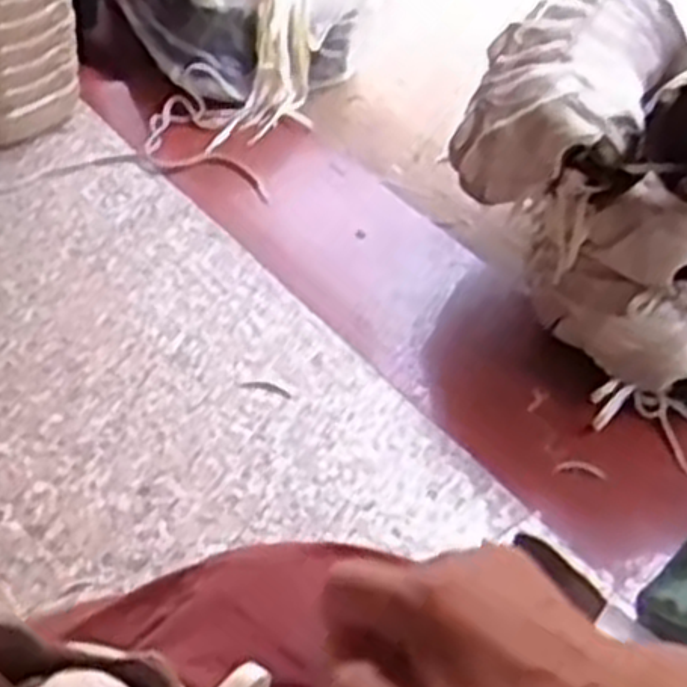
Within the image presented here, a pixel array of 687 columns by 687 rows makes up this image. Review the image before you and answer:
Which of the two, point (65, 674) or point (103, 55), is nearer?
point (65, 674)

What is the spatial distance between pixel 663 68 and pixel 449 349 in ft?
1.269

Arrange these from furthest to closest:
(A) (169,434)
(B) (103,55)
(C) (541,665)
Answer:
1. (B) (103,55)
2. (A) (169,434)
3. (C) (541,665)

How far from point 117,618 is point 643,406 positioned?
747mm

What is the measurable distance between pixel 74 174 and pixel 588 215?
64.3 cm

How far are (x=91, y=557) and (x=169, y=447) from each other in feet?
0.443

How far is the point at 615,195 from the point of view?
1.062 meters

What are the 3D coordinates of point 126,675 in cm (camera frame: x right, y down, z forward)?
(-8.0, 12.1, 42.7)

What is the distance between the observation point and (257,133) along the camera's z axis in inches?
57.43

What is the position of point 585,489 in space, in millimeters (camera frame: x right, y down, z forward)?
(233, 139, 1094)

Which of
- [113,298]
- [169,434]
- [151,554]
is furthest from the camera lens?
[113,298]

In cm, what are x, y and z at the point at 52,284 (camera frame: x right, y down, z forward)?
(-32.0, -6.6, 122.6)

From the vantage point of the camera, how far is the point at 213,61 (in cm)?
144.7

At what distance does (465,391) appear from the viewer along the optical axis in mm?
1196

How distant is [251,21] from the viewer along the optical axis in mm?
1449

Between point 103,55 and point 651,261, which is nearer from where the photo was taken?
point 651,261

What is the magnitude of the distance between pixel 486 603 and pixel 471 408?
0.782m

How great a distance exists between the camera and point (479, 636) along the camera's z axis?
0.390 m

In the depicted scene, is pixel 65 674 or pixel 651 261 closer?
pixel 65 674

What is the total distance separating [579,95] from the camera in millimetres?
1029

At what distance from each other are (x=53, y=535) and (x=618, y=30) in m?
0.740

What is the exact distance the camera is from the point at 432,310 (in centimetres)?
123.9

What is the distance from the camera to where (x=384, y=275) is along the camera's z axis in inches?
49.90
